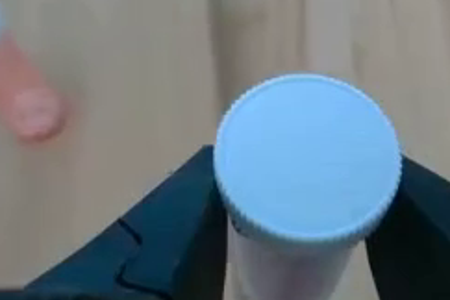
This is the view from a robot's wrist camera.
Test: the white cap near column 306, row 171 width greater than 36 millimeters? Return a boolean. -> False
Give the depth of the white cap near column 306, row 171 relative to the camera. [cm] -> 8.4 centimeters.
